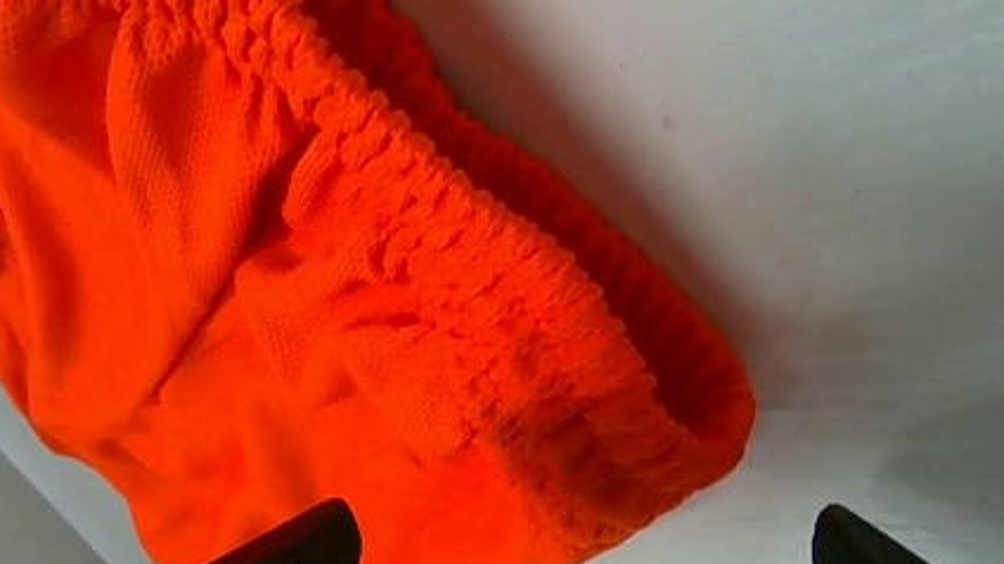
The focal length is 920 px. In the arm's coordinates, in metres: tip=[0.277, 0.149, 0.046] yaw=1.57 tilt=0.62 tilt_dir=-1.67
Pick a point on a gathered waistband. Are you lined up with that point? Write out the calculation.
Gathered waistband: at (460, 283)
Going straight down, the gripper lands at: (600, 499)
Gap right in the picture ≈ -0.035 m
Gap up in the picture ≈ 0.024 m
Picture right, in the arm's axes = (cos(yaw), sin(yaw)) = (cos(1.57), sin(1.57)) = (0.001, 1.000)
Picture up, in the arm's axes = (-sin(yaw), cos(yaw)) = (-1.000, 0.001)
Move = gap right * picture right + gap up * picture up = -0.035 * (0.001, 1.000) + 0.024 * (-1.000, 0.001) = (-0.024, -0.035) m
Goal = tip + move = (0.277, 0.149) + (-0.024, -0.035) = (0.253, 0.114) m
Distance to move = sqrt((-0.024)^2 + (-0.035)^2) = 0.042 m
Lined up (within 0.02 m)? 0.042 >= 0.02, so no
